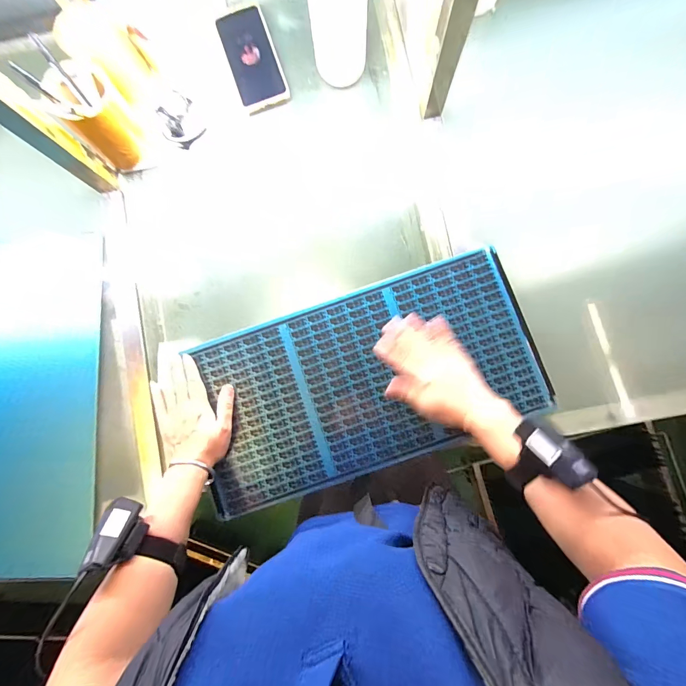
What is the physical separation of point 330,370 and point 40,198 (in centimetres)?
95.5

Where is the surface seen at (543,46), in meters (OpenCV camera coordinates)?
(0.682, -1.008, 1.115)

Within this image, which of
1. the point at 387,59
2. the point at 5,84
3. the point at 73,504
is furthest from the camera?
the point at 73,504

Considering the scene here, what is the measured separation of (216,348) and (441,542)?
38.4 cm

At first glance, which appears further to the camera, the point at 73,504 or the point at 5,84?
the point at 73,504

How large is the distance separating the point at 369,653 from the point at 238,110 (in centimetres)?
66.9

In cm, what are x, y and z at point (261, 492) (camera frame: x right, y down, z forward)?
(-11.6, 21.3, 46.7)

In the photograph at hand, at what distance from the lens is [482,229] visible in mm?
1071

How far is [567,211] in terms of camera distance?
92.4 cm

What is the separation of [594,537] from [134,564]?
17.17 inches

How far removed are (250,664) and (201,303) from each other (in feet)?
1.44

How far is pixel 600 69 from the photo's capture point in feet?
3.52

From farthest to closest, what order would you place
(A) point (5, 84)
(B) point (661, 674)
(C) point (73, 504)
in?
1. (C) point (73, 504)
2. (A) point (5, 84)
3. (B) point (661, 674)

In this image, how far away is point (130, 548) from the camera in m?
0.34

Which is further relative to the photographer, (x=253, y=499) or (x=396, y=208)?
(x=396, y=208)

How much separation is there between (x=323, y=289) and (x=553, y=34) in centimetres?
127.9

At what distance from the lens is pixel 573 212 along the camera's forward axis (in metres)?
0.92

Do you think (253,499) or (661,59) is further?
(661,59)

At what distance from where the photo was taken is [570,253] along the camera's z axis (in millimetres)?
964

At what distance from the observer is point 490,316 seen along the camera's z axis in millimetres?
470

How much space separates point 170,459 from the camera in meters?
0.45

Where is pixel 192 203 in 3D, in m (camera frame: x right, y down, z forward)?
(-0.248, -0.230, 0.538)

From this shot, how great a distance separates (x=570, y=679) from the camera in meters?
0.15
